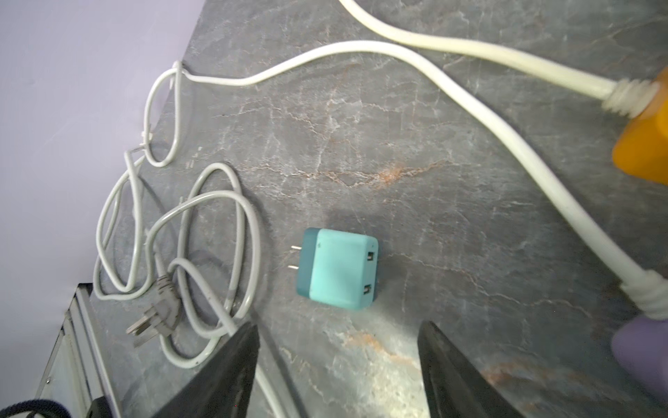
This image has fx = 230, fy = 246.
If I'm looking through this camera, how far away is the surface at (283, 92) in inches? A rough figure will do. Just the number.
9
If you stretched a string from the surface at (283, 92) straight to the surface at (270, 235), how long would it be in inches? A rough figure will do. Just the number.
5
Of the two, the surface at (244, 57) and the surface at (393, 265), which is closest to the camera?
surface at (393, 265)
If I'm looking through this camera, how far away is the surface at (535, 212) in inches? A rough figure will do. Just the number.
5
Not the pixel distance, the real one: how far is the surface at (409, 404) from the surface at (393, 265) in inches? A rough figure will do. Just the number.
3
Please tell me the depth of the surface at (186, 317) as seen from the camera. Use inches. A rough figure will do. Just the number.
10
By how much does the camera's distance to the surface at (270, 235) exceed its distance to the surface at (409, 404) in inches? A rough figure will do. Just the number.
3
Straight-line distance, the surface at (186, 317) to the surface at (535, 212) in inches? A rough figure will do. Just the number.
12
